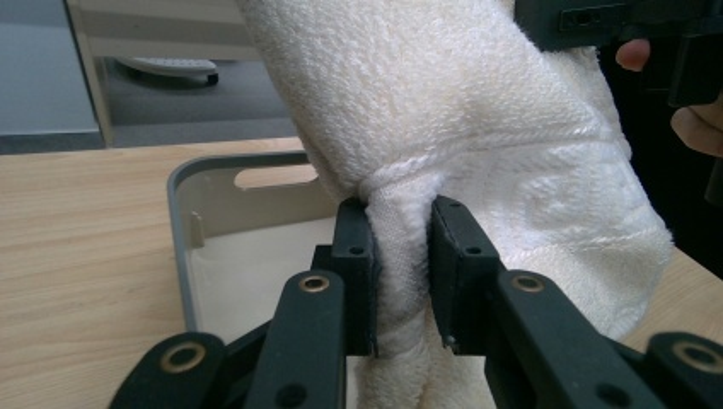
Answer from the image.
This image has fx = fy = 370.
* **bin position in the image:** (183, 246)
* **towel visible:** 1
* **Euclidean the spot at (292, 53)–the spot at (703, 271):** 64.5 centimetres
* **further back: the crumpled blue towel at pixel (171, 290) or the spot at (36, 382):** crumpled blue towel not found
